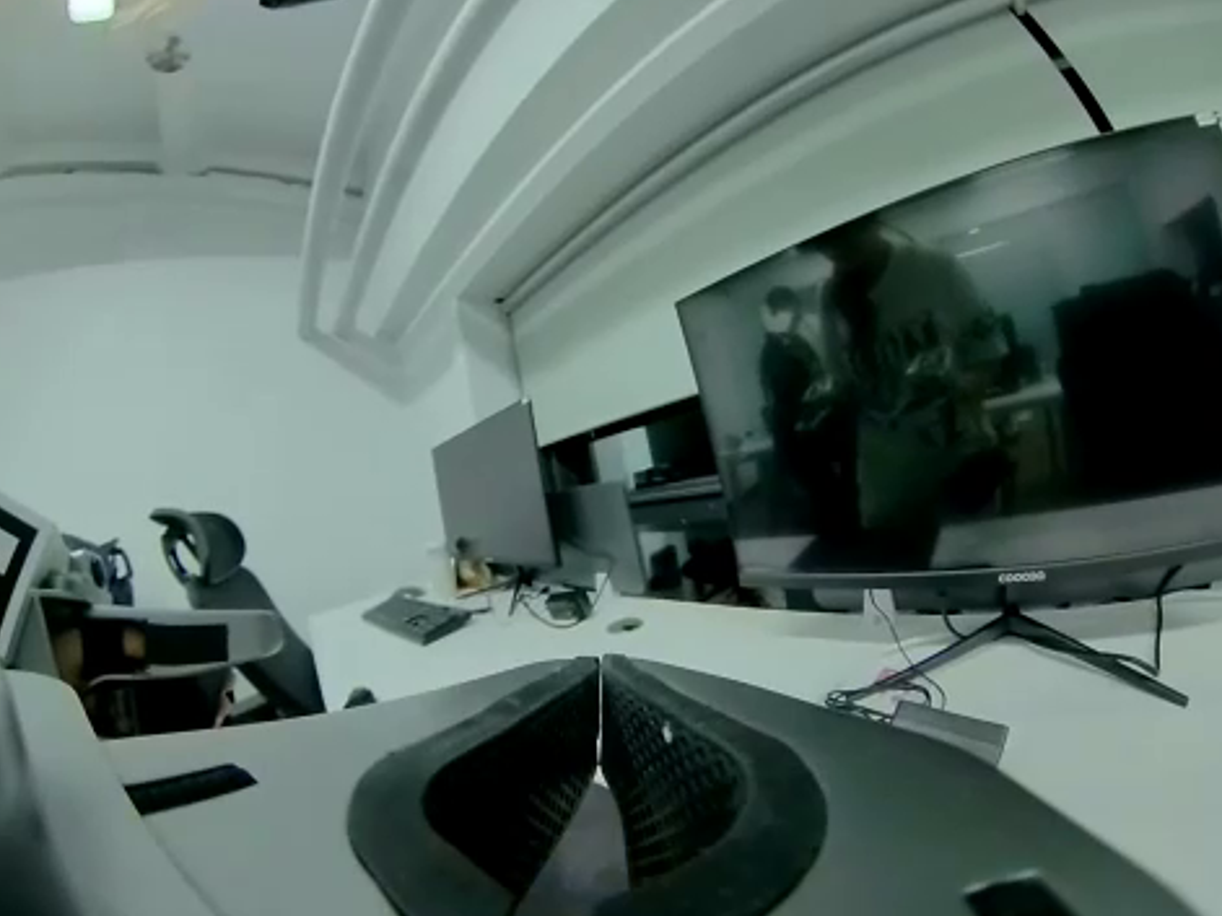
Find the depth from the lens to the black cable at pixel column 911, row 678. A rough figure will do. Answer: 0.30 meters
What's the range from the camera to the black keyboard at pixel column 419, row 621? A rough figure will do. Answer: 0.80 meters
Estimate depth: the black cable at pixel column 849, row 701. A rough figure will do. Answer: 0.31 meters
